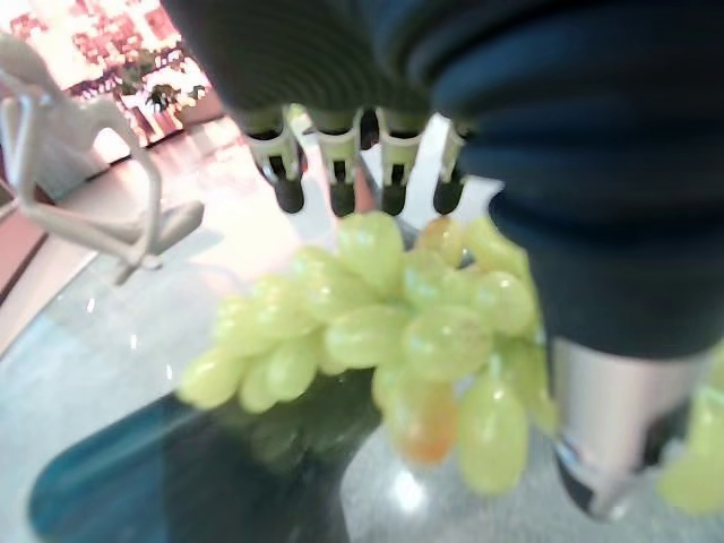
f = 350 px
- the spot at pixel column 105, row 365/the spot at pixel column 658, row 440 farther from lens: The spot at pixel column 105, row 365
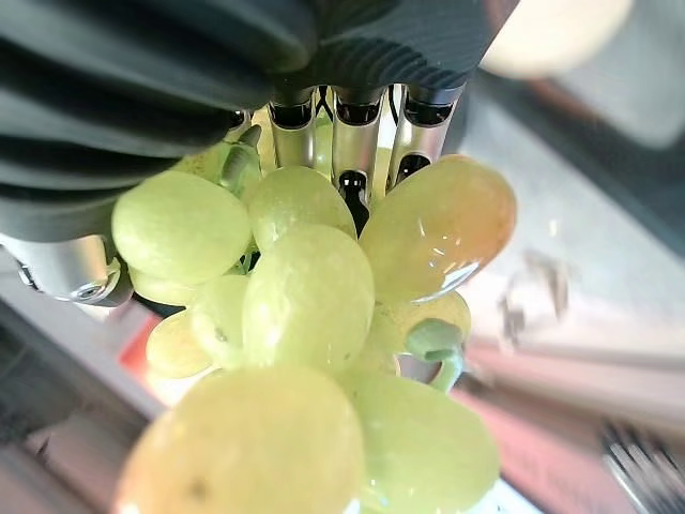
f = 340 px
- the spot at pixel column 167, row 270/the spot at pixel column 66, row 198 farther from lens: The spot at pixel column 167, row 270
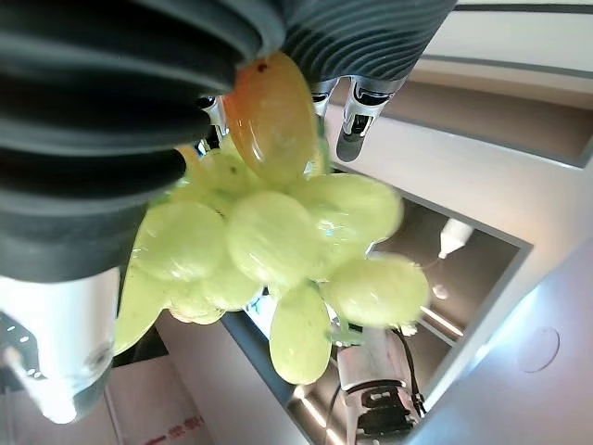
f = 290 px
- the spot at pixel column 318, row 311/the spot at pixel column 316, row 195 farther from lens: The spot at pixel column 318, row 311
